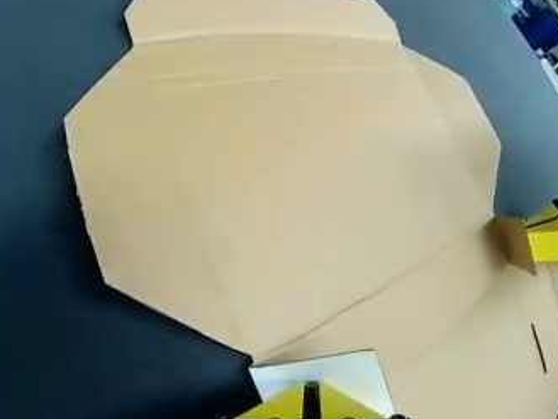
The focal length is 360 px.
the surface at (514, 146) camera distance:
268 mm
viewer distance to the flat box at (279, 162):
147 mm
the surface at (243, 194) depth value:
135 mm
farther object (the surface at (33, 275) | the surface at (501, 234)):
the surface at (501, 234)
the flat box at (279, 162) to the surface at (462, 7) straight line:
387 mm
the surface at (90, 267) depth (from camera):
105 mm
camera range to the surface at (348, 411):
85 mm
